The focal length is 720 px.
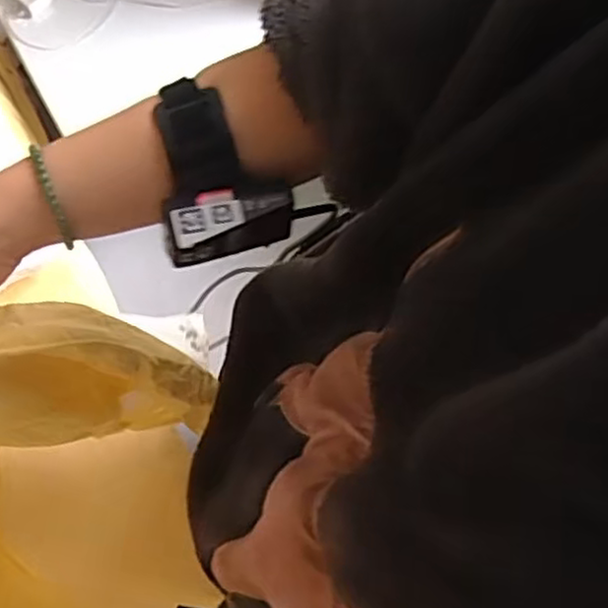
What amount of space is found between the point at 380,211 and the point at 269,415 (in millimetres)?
149

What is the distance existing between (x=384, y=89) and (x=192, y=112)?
100 mm

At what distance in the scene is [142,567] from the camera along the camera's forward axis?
36.34 inches

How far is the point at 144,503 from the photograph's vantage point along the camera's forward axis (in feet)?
3.098

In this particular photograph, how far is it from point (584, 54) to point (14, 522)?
0.829 m

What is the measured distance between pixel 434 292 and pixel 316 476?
9.9 centimetres

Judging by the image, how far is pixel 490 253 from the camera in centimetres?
29.2

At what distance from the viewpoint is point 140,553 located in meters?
0.929

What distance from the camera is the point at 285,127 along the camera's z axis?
1.196ft

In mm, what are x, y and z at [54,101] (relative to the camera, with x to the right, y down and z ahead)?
(-393, -321, 1080)

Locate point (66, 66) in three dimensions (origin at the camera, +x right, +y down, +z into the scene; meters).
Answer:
(-0.374, -0.376, 1.083)

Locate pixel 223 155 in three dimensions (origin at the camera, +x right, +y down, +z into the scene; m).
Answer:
(-0.044, -0.078, 0.376)

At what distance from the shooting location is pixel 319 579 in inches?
11.74

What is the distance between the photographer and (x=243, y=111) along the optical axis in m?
0.363

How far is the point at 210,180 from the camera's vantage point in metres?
0.379

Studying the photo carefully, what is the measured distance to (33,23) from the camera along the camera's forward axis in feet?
3.481
